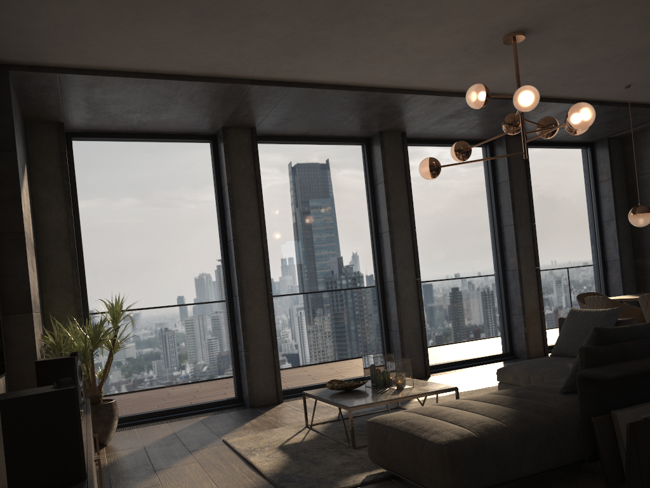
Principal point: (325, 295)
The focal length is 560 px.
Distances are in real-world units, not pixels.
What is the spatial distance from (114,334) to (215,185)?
2127mm

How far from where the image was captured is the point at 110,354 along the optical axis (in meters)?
4.92

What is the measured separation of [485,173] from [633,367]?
5242 millimetres

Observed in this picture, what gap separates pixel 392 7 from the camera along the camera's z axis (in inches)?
154

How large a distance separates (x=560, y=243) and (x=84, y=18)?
22.4 feet

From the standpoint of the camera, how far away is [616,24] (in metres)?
4.53

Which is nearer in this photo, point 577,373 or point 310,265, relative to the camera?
point 577,373

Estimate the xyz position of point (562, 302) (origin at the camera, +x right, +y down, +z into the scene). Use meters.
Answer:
(3.44, 0.11, 8.14)

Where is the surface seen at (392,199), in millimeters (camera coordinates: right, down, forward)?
(819, -1165, 6790)

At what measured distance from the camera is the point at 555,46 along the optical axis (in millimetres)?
4841

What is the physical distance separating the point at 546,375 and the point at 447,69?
2.86 metres

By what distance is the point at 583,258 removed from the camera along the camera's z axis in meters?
8.35

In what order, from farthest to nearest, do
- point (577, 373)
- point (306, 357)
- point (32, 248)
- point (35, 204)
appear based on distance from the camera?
point (306, 357)
point (35, 204)
point (32, 248)
point (577, 373)

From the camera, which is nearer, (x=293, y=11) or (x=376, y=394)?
(x=293, y=11)

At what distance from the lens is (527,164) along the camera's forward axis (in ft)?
25.0

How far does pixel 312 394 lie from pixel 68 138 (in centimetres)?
358

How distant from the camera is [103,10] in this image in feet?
11.7

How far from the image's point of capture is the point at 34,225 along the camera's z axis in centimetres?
520

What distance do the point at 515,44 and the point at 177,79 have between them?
278cm

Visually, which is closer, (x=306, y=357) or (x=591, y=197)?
(x=306, y=357)

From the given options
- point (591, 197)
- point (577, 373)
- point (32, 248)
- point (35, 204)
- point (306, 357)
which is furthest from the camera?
point (591, 197)

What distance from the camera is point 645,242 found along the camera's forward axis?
26.8 ft

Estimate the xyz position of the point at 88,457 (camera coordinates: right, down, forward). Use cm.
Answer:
(-96, 66, 228)
